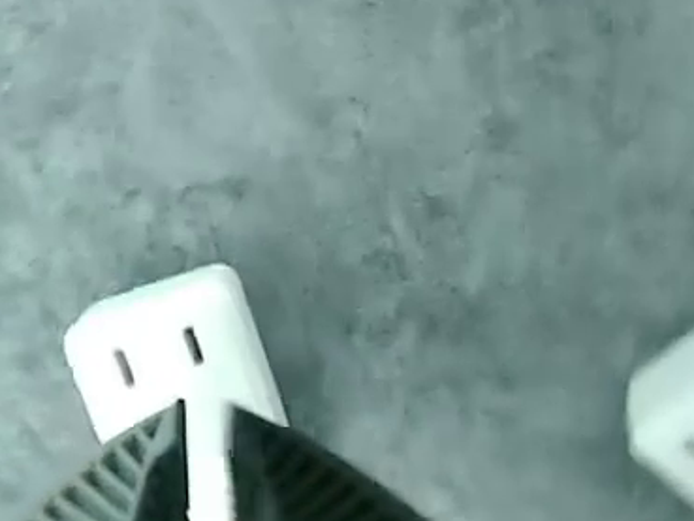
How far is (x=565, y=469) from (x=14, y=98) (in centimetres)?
12.6

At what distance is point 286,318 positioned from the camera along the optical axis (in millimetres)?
161

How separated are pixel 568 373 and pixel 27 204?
10.8cm

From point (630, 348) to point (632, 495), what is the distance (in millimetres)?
28

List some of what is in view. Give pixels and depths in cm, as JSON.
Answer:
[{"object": "small white outlet socket", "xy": [175, 362], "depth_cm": 14.5}]

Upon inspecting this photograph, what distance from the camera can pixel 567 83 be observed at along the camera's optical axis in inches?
6.49

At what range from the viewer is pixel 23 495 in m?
0.157

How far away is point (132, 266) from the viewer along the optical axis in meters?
0.158

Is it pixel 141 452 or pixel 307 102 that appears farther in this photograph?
pixel 307 102

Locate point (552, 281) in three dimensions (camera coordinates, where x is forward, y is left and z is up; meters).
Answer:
(0.165, -0.039, -0.004)

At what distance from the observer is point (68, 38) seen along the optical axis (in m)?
0.157

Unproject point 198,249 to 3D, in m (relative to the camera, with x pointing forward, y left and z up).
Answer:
(0.159, 0.028, 0.002)

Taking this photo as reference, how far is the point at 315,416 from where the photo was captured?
0.529 feet

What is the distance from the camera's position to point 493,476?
16.4cm

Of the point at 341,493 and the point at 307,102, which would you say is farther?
the point at 307,102

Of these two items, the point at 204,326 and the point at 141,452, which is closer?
the point at 141,452

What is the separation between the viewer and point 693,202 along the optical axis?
167 mm

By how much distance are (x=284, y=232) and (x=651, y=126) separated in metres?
0.072
